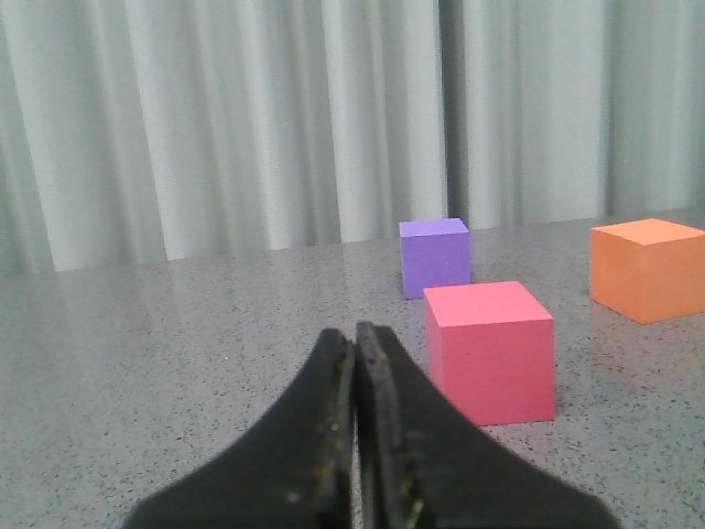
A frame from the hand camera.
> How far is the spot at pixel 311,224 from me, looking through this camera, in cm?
74.6 cm
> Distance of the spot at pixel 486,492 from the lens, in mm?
60 mm
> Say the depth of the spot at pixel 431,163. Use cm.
70.5 cm
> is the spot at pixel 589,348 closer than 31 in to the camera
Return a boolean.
true
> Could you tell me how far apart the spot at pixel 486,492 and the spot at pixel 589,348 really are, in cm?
35.0 cm
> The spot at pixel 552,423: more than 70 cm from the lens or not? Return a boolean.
false
